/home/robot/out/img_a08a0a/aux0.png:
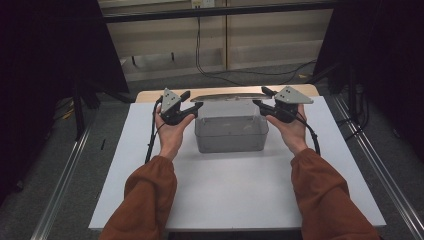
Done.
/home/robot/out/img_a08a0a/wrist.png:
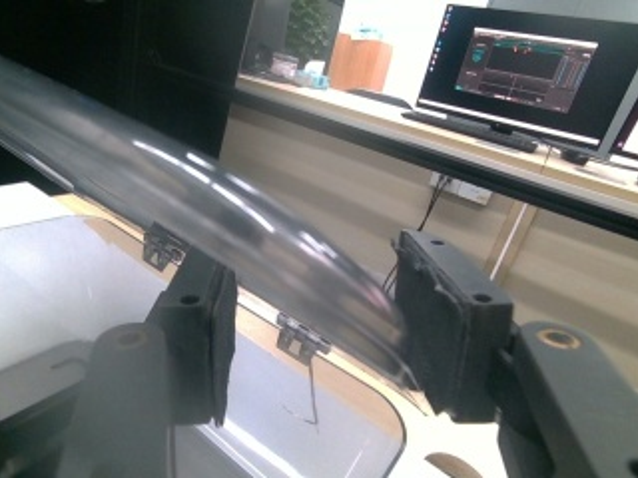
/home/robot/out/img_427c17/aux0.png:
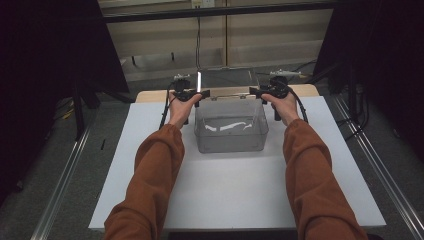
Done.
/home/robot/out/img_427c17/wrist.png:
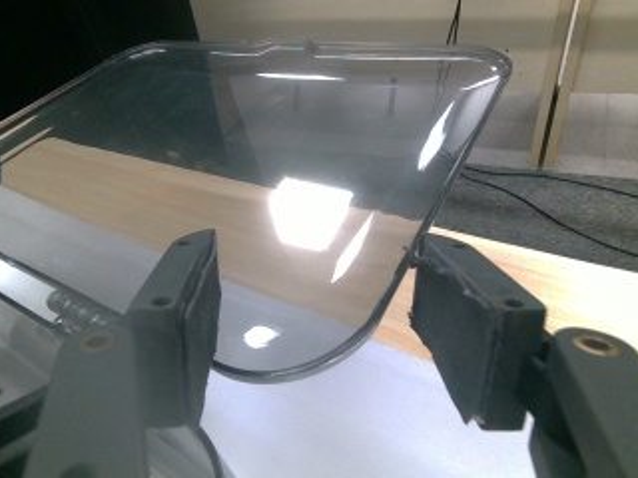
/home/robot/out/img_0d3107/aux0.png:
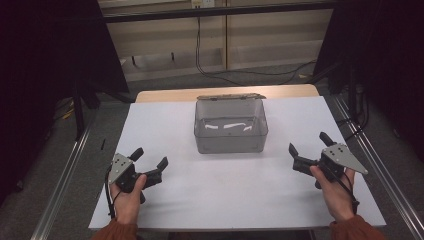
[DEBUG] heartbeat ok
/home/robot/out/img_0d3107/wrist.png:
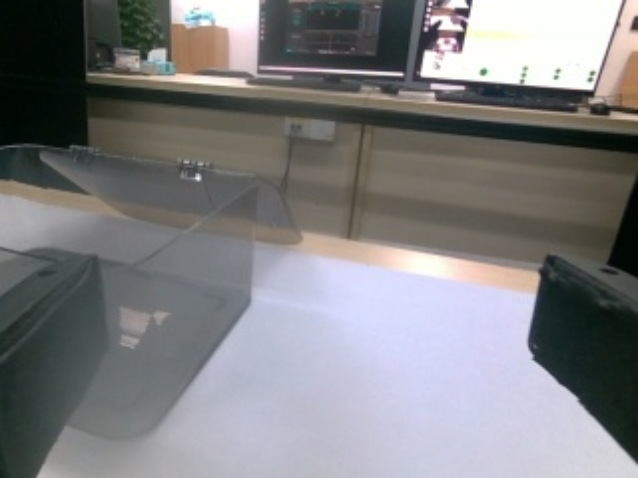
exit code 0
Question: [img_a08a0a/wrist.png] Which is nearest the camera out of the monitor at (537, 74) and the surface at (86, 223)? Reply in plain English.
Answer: The surface at (86, 223) is closer.

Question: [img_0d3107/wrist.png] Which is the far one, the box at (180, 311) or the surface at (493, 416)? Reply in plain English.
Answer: That would be the surface at (493, 416).

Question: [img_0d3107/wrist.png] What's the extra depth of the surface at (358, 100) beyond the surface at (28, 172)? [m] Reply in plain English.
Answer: That's about 1.04 meters.

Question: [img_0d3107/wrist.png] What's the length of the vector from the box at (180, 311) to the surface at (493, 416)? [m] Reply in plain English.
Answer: The distance is about 0.18 meters.

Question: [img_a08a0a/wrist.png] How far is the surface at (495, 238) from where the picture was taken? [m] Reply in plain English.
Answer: It's 1.31 meters away.

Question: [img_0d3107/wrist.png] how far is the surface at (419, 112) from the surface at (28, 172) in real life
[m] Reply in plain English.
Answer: Around 0.92 meters.

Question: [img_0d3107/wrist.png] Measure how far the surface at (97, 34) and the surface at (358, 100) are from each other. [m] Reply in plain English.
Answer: Around 1.32 meters.

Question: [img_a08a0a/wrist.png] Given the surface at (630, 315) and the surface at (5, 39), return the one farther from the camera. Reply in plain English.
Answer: The surface at (630, 315) is further away.

